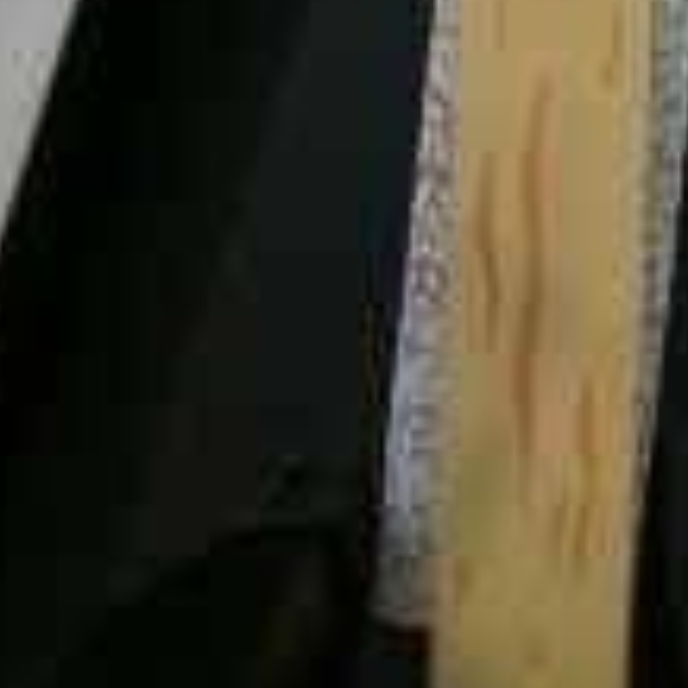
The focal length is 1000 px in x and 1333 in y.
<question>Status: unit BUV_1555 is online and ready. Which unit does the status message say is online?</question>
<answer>BUV_1555</answer>
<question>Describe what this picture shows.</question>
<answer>A blurry close-up shows a yellow strip with orange streaks lying over a speckled white and grey piece, with dark surfaces beside it.</answer>
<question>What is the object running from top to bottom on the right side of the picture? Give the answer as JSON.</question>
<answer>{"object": "a long, flat yellowish strip with wavy streaks"}</answer>
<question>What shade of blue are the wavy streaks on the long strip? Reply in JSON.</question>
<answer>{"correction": "The wavy streaks are not blue; they are orange."}</answer>
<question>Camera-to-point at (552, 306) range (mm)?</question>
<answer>123</answer>
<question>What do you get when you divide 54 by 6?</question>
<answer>Dividing 54 by 6 gives 9.</answer>
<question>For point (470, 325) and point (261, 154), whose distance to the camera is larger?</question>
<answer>point (261, 154)</answer>
